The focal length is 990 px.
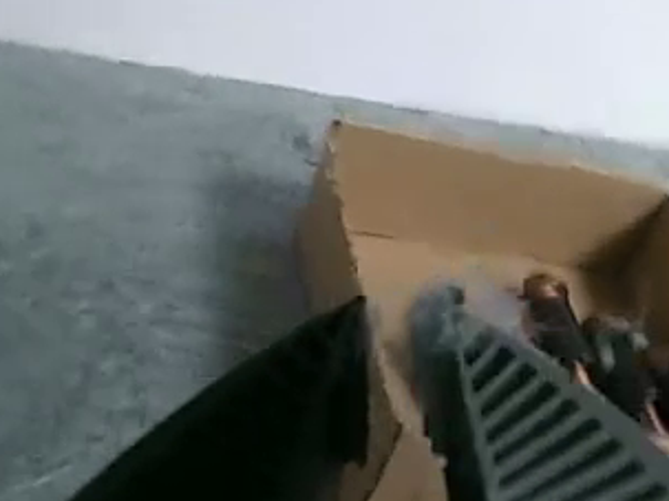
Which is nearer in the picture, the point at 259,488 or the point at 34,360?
the point at 259,488

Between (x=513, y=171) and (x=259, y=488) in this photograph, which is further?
(x=513, y=171)

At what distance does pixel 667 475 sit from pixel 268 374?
47mm

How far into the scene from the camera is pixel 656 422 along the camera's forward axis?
35.1 centimetres

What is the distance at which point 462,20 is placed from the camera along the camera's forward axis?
19.63 inches

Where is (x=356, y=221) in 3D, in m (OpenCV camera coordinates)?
(0.009, -0.012, 0.410)

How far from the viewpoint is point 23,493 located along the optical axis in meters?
0.28

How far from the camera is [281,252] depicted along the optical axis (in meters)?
0.40

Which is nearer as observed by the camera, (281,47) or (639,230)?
(639,230)

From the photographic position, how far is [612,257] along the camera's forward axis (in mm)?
441

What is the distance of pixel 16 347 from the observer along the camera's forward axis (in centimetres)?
31.9

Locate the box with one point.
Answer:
(360,228)

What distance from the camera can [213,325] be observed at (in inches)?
13.82

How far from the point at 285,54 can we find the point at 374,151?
125 millimetres

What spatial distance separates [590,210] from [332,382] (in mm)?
325

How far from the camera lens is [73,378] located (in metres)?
0.32

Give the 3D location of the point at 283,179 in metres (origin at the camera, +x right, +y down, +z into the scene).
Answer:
(-0.022, -0.031, 0.436)

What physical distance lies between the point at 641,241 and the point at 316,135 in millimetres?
159
